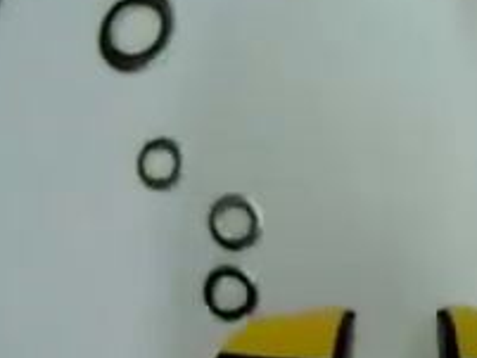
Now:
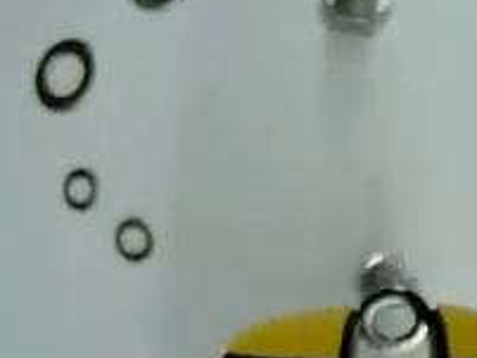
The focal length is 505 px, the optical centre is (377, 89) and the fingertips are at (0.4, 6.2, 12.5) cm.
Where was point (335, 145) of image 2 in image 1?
[476, 92]
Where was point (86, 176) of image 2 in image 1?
[167, 148]
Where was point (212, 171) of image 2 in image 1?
[329, 132]
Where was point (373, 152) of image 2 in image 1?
out of view
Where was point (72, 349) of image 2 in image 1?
out of view
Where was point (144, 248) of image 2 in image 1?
[247, 232]
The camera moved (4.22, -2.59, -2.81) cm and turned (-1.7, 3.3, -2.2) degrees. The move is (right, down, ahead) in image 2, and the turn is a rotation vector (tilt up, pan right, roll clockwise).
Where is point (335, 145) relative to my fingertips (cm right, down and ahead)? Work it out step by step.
Match in image 1: (476, 92)
Lens distortion: small
Corrected for the turn = (476, 92) rotated by (1.7, -3.3, 2.2) degrees = (446, 80)
Parallax in x = 446 - 335 = 111 px
Pixels from centre = 446 - 377 = 69 px
Depth = (focal length · move right - pixels from centre · move ahead) / parallax = (505 · 4.22 - 69 · (-2.81)) / 111 = (2131.1 - (-193.89)) / 111 = 2324.99 / 111 = 20.9 cm
Right of the camera = (x - centre x) · depth / focal length = (335 - 377) · 20.9 / 505 = -1.7 cm
Down from the camera = (y - centre y) · depth / focal length = (145 - 89) · 20.9 / 505 = 2.3 cm
From the fingertips = (right, down, depth) - fingertips = (-1.7, 2.3, 20.9) - (0.4, 6.2, 12.5) = (-2.1, -3.9, 8.4) cm
If I closed now, would that point be between the fingertips? no
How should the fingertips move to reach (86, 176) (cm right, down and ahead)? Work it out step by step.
Match in image 1: (167, 148)
Lens distortion: too large to triangulate
Estimated depth ≈ 19.3 cm
Right of the camera ≈ -12.8 cm
Down from the camera ≈ 3.8 cm
From the fingertips = (right, down, depth) - fingertips = (-12.8, 3.8, 19.3) - (0.4, 6.2, 12.5) = (-13.2, -2.4, 6.8) cm
If I closed now, would that point be between the fingertips? no
